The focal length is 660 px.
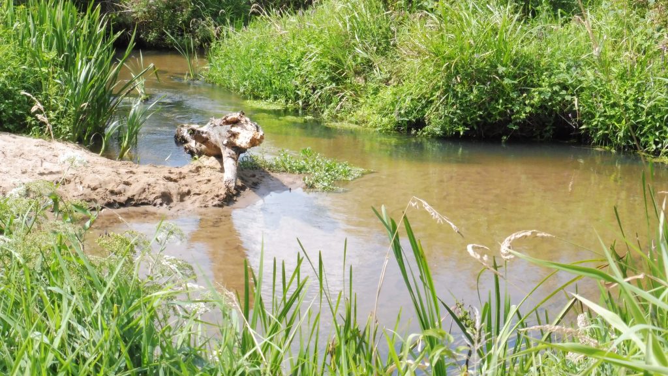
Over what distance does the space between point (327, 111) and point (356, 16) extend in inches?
65.2

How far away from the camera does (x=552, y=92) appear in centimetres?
897

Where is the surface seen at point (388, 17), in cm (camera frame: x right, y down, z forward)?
(90, -282, 1095)

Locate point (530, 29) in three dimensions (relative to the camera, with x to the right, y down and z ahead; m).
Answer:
(2.93, -2.37, 9.91)

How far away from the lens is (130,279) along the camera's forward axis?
9.20ft

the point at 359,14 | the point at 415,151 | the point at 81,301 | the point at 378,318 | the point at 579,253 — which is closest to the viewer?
the point at 81,301

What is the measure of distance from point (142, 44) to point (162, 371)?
17502mm

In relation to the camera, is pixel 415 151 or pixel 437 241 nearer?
pixel 437 241

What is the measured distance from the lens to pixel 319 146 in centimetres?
891

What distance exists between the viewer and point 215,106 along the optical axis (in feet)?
37.1

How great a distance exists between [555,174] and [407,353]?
242 inches

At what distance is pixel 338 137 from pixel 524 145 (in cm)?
258

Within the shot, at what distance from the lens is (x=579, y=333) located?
1.87 meters

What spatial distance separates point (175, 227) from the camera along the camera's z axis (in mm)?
2822

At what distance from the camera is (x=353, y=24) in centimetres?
1087

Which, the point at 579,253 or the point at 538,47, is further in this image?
the point at 538,47

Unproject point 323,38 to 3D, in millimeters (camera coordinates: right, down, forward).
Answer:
(-180, -2496, 11094)

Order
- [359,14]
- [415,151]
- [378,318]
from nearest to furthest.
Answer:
[378,318]
[415,151]
[359,14]

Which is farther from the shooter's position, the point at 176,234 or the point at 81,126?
the point at 81,126

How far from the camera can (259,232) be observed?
18.3 ft

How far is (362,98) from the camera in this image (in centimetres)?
1050

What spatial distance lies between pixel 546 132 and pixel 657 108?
1571mm

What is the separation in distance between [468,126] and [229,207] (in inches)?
175
